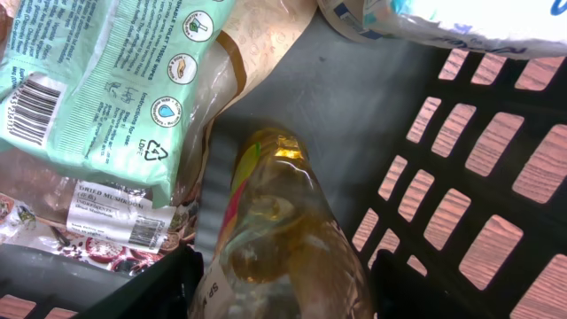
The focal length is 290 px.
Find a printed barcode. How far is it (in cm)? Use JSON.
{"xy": [148, 227], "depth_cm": 15.9}
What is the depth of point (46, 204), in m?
0.147
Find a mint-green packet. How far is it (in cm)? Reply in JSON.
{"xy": [99, 66], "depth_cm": 11.6}
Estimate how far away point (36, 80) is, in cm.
11.2
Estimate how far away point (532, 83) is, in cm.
10.9
